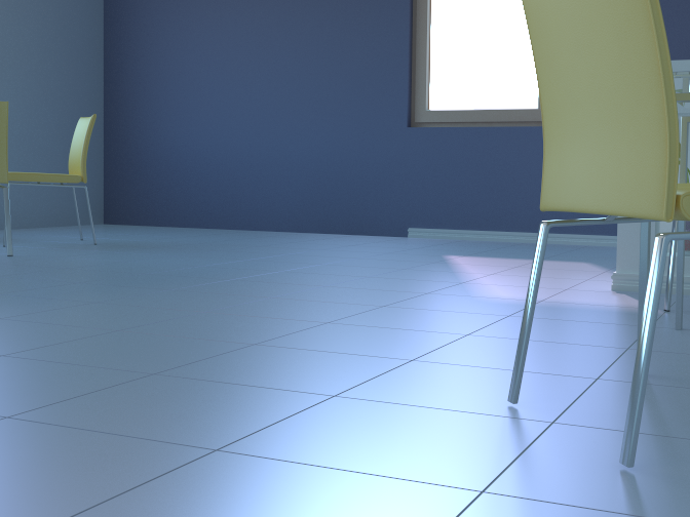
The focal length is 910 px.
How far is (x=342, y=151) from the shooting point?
606cm

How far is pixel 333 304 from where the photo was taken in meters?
2.76

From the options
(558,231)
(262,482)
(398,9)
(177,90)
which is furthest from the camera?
(177,90)

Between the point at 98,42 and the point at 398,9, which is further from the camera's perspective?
the point at 98,42

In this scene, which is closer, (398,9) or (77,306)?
(77,306)

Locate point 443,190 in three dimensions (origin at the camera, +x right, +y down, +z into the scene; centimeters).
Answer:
(62, -44, 576)

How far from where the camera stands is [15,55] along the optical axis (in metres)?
6.18

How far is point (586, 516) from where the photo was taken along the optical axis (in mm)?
1033

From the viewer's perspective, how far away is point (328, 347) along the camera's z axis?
81.2 inches

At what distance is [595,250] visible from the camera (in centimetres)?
496

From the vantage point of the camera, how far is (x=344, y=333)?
2238 mm

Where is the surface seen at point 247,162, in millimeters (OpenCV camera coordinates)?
(-675, -672, 6403)

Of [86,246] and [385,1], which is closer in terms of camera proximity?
[86,246]

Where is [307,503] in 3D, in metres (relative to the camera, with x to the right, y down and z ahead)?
(-0.04, 0.29, 1.08)

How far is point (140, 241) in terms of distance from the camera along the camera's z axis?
17.3 ft

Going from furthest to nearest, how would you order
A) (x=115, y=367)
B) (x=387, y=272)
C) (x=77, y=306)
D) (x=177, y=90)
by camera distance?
(x=177, y=90), (x=387, y=272), (x=77, y=306), (x=115, y=367)

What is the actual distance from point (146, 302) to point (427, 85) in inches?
136

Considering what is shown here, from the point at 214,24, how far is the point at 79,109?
1.18m

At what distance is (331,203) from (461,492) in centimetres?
507

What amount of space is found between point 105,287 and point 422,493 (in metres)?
2.21

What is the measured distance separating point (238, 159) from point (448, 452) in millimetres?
5325

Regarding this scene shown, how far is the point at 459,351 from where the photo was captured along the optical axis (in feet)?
6.63

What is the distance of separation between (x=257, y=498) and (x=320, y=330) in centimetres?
119
